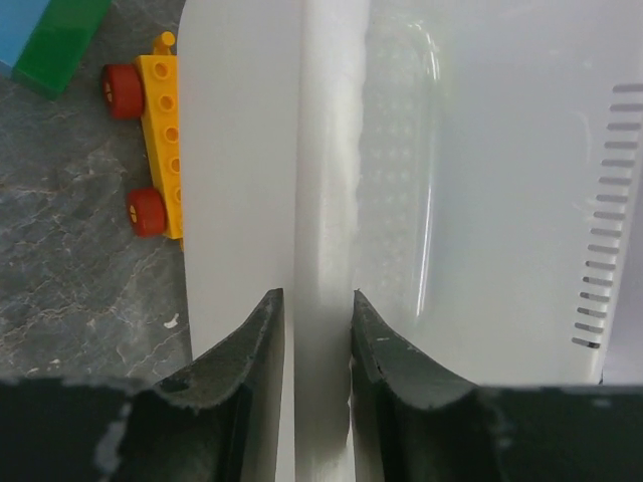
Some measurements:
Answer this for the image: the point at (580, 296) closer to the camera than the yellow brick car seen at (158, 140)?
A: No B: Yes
A
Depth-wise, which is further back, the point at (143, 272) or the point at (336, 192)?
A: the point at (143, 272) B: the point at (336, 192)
A
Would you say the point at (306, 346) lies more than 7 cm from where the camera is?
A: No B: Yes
B
